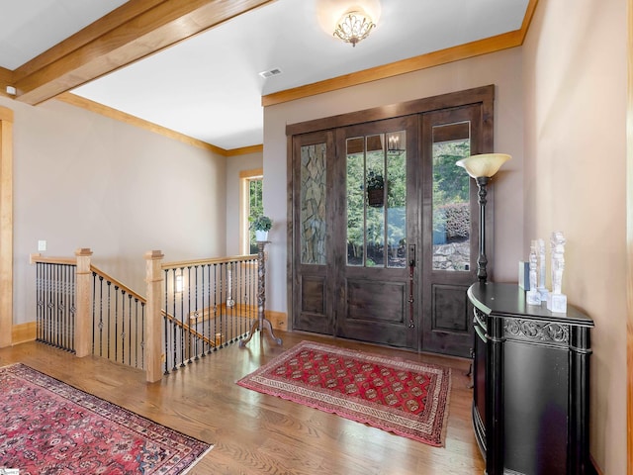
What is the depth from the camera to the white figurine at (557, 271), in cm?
140.6
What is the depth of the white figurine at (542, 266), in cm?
169.1
